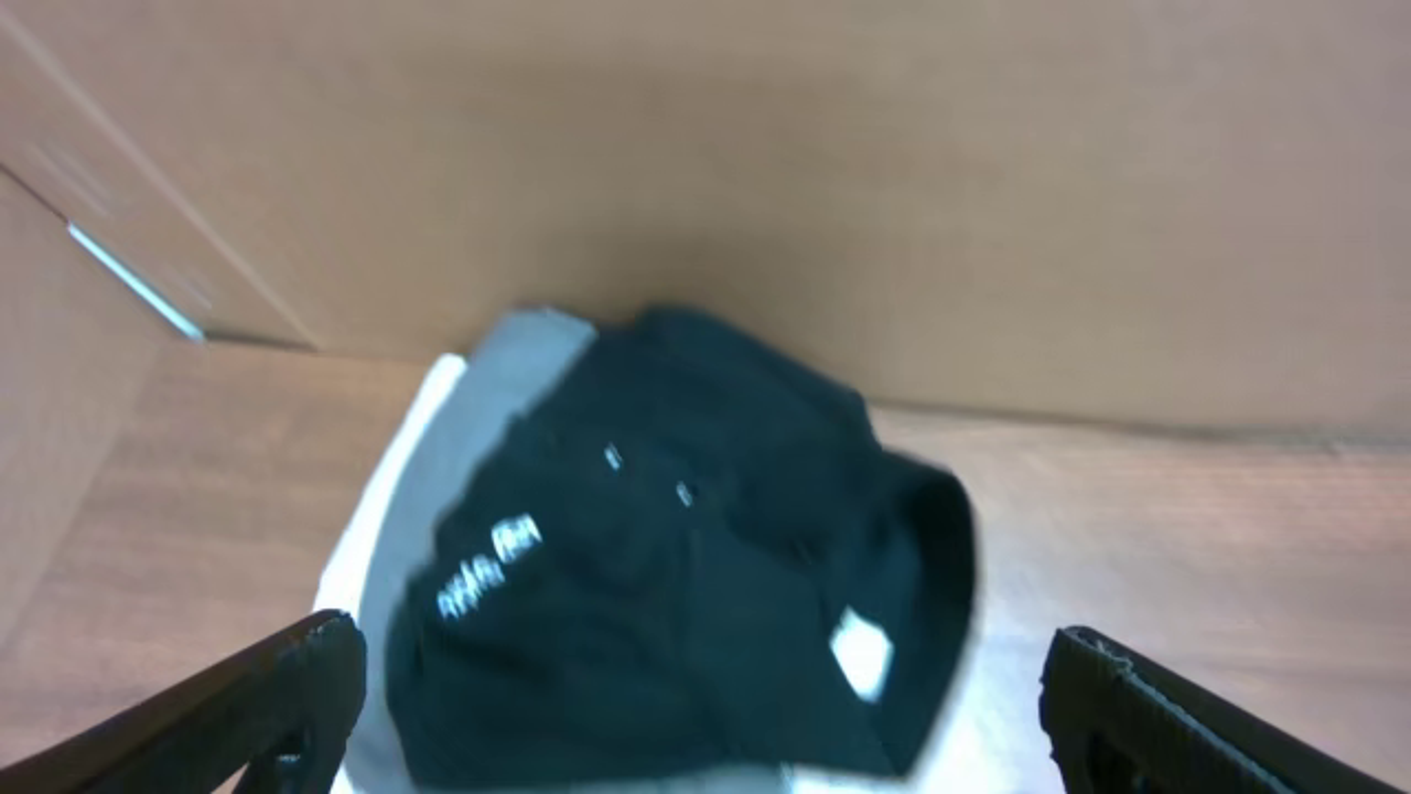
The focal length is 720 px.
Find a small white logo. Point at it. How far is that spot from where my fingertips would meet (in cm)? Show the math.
Where the fingertips would meet: pixel (700, 652), depth ≈ 9.5 cm
Small white logo: pixel (516, 539), depth ≈ 33.3 cm
Forward = object depth - fingertip depth = 33.3 - 9.5 = 23.8 cm
Right of the fingertips ≈ -8.8 cm
Down from the fingertips ≈ 3.1 cm
Distance = sqrt(forward^2 + right^2 + down^2) = sqrt(23.8^2 + (-8.8)^2 + 3.1^2) = 25.6 cm
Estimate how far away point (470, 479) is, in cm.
36.4
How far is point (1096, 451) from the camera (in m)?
0.536
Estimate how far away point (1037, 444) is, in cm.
53.9
